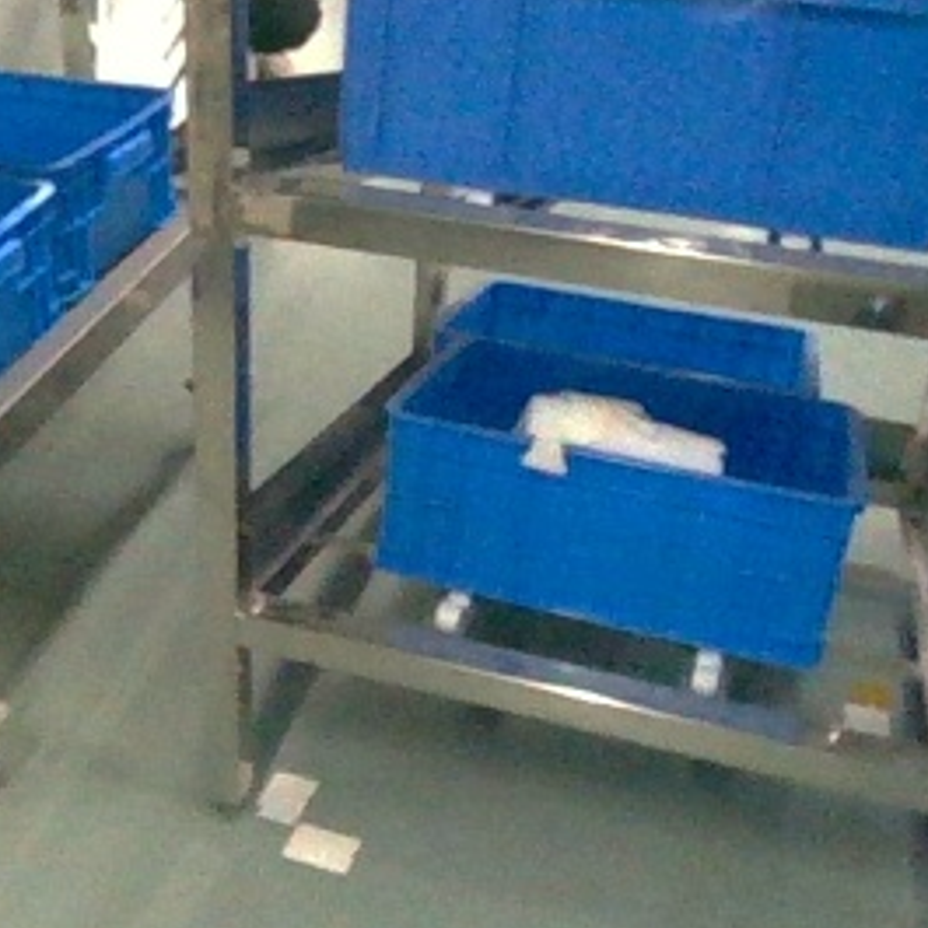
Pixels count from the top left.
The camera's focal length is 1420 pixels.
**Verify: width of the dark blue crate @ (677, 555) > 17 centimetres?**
yes

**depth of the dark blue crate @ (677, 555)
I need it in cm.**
126.2

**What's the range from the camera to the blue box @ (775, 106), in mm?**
1002

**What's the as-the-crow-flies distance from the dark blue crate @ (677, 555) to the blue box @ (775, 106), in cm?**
42.4

